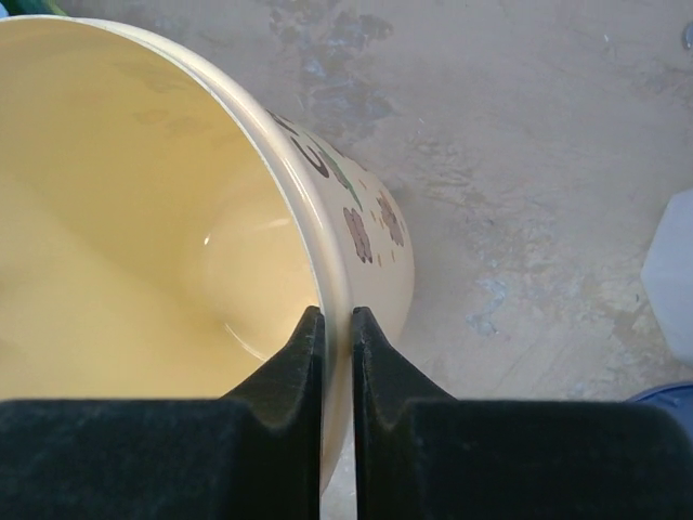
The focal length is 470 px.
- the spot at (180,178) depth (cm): 26.9
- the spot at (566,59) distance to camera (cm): 47.7
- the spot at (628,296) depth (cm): 45.8
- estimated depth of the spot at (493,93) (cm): 47.5
